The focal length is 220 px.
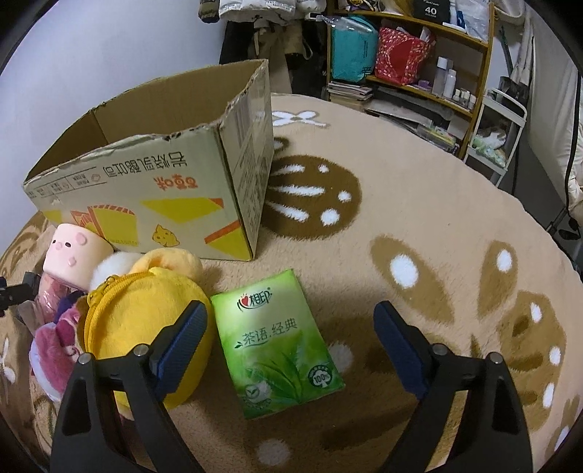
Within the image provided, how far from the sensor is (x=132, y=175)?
0.10 m

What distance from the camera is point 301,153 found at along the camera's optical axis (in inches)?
9.84

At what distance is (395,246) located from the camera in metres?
0.17

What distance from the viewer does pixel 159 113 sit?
19.4cm

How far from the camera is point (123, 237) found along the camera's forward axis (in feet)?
0.50

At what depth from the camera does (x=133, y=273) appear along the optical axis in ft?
0.31

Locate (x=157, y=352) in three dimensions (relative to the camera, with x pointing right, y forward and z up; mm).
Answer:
(-48, 64, -40)

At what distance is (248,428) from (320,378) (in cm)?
6.1

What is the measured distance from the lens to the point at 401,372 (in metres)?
0.07

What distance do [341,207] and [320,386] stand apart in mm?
150

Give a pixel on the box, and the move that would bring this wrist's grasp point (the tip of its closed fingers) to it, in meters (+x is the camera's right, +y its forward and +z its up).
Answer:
(164, 193), offset (-0.070, -0.021, 0.063)

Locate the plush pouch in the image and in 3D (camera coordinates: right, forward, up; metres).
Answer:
(146, 328), at (-0.070, 0.087, -0.042)

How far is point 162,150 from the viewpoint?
8.4 cm

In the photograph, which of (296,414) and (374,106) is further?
(374,106)

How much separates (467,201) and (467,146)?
0.73 meters

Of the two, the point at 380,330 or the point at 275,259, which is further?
the point at 275,259

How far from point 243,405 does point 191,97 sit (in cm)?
26.1

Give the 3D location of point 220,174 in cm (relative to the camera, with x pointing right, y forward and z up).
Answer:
(-3.3, 9.9, 3.1)

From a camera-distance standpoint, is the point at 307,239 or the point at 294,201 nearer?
the point at 307,239
